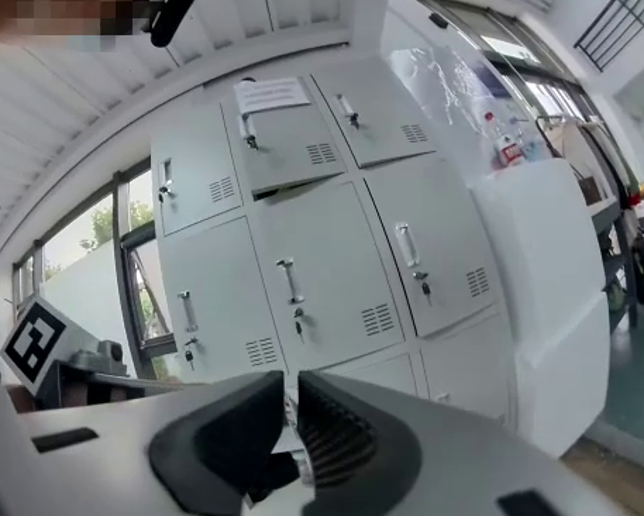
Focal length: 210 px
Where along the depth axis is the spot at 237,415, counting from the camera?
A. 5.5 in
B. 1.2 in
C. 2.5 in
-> C.
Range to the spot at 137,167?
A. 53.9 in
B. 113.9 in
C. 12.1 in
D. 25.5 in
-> A.
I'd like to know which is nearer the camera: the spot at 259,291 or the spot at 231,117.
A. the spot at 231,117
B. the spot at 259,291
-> B.
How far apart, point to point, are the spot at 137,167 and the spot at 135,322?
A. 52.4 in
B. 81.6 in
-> A.
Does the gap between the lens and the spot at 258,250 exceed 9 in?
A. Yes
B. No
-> A.
